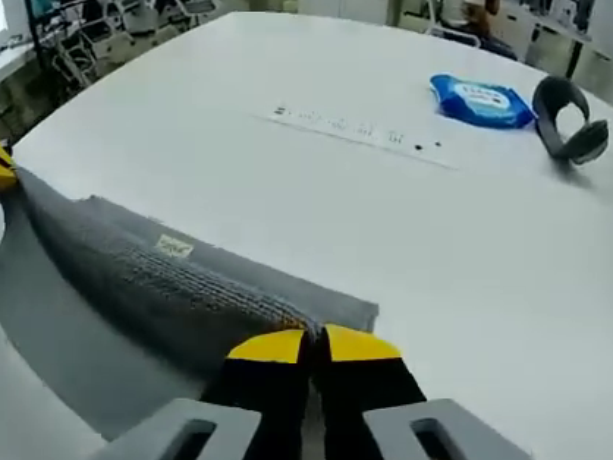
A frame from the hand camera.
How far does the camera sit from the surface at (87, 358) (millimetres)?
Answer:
191 millimetres
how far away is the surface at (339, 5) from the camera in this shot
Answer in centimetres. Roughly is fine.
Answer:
206 centimetres
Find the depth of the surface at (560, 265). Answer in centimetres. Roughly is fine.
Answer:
25 centimetres
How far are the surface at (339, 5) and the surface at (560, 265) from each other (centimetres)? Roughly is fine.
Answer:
261 centimetres
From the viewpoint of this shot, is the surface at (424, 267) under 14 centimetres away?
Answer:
no
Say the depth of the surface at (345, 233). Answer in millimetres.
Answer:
287 millimetres
